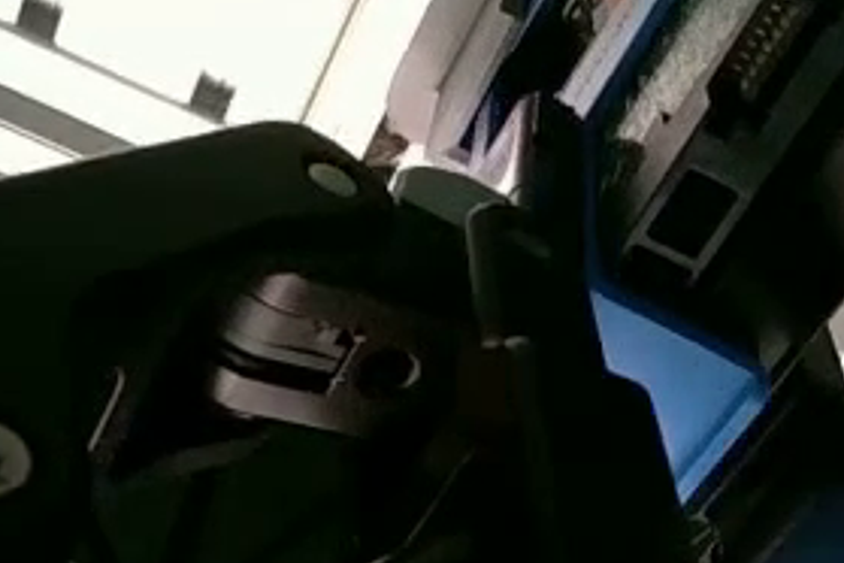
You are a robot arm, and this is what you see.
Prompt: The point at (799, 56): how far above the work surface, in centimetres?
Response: about 14.4 centimetres

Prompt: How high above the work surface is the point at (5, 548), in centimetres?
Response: about 20.9 centimetres

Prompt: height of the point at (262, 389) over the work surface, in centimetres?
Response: about 17.0 centimetres

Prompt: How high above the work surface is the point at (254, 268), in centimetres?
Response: about 17.0 centimetres

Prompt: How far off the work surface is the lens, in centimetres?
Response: about 25.8 centimetres

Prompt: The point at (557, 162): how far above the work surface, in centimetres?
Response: about 12.9 centimetres

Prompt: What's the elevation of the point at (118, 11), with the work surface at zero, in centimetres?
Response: about 0.0 centimetres

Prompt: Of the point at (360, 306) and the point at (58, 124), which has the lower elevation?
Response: the point at (58, 124)

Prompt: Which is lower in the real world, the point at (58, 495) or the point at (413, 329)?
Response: the point at (413, 329)

